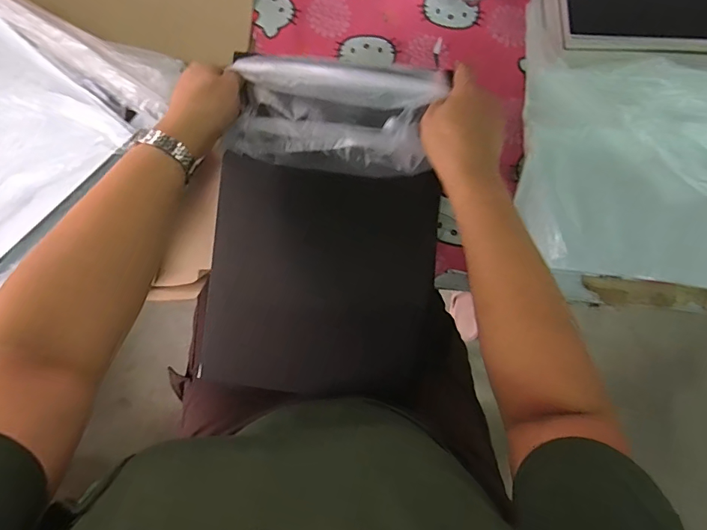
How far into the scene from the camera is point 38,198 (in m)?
0.492

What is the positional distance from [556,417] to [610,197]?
35.2 cm

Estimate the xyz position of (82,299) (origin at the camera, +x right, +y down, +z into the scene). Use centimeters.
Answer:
(-19.6, 2.5, 31.9)

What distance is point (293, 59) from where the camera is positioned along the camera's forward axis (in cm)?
44.1

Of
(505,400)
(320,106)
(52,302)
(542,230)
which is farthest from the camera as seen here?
(542,230)

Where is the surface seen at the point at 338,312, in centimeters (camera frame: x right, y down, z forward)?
(-2.0, 6.7, 59.9)

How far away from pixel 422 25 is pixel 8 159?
547 millimetres

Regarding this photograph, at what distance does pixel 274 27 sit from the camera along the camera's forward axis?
1.973ft

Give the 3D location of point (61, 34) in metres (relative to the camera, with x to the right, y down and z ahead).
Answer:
(-0.348, -0.277, 0.525)

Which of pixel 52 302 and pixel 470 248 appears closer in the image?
pixel 52 302

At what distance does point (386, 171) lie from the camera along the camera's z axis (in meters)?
0.435

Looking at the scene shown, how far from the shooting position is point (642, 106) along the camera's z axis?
0.530 metres

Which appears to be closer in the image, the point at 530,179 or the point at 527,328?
the point at 527,328

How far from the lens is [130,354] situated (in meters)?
1.277

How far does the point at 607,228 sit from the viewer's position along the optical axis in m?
0.545

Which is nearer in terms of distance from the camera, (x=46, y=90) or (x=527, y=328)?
(x=527, y=328)

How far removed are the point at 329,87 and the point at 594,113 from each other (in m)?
0.361

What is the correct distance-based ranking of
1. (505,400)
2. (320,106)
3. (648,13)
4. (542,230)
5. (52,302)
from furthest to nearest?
(648,13)
(542,230)
(320,106)
(505,400)
(52,302)

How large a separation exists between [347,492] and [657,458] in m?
1.316

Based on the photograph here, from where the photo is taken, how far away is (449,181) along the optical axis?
0.377 metres

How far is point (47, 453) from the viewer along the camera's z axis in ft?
0.857

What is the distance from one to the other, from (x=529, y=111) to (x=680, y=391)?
3.312 ft

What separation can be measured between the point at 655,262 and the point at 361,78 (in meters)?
0.436
